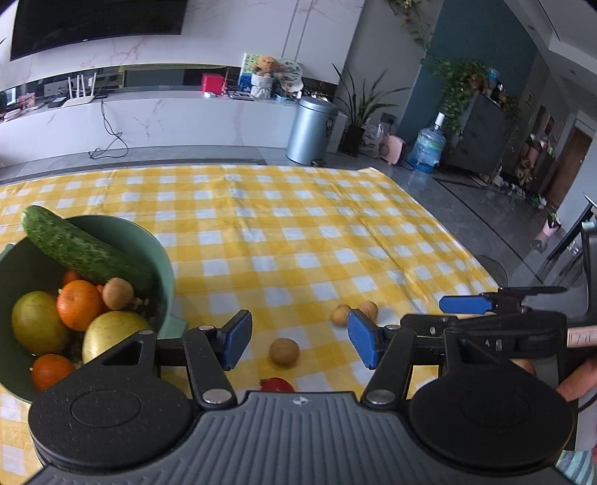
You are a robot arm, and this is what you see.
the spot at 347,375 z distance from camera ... 10.1 inches
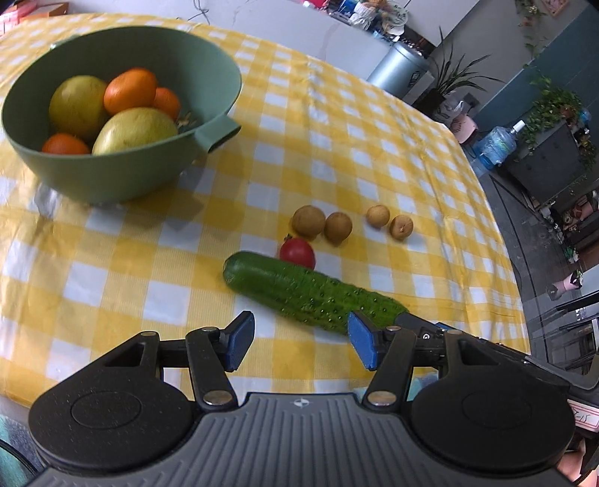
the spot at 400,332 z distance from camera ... 3.8 inches
